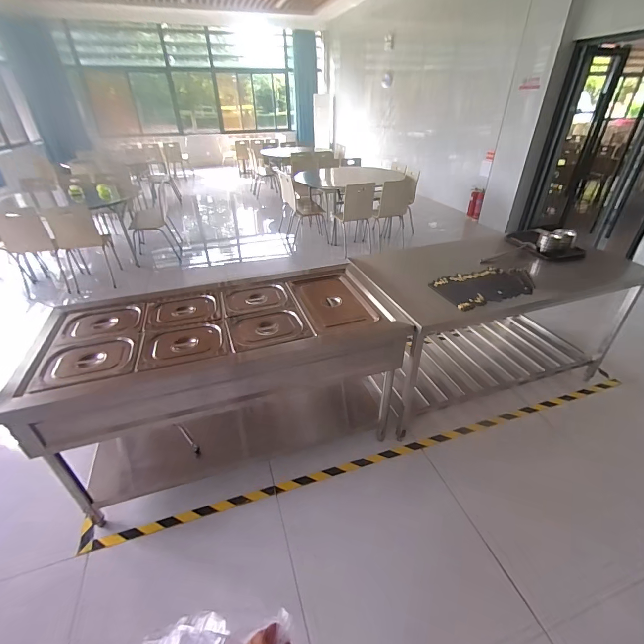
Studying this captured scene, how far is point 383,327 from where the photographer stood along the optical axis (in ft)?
4.836

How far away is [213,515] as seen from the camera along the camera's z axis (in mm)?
1557

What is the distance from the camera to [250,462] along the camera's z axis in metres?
1.659

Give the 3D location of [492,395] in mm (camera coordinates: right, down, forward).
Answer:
(995, 428, 1959)

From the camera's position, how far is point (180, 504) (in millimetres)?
1547

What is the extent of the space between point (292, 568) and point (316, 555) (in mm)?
115

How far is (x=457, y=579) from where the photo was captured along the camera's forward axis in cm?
138.9

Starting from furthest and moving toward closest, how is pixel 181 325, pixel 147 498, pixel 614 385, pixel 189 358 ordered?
pixel 614 385
pixel 147 498
pixel 181 325
pixel 189 358

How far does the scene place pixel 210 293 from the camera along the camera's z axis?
64.14 inches

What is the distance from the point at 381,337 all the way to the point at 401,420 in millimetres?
522

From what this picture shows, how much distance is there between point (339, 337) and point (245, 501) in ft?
2.948

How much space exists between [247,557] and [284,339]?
3.175ft

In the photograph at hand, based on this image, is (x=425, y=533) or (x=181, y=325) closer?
(x=181, y=325)

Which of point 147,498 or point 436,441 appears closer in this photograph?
point 147,498

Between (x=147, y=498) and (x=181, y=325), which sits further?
(x=147, y=498)

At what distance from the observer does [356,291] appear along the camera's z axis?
1.676 metres

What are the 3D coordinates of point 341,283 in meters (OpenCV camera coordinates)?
(0.099, -0.202, 1.751)

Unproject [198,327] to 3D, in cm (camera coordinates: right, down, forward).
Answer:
(-51.3, 2.2, 139.9)

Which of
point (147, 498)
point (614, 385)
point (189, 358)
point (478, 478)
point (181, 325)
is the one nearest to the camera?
point (189, 358)

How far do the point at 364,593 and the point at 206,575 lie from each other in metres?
0.670

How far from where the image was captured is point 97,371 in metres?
1.205

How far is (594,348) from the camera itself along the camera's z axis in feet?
7.043

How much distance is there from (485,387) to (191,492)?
1.650 meters
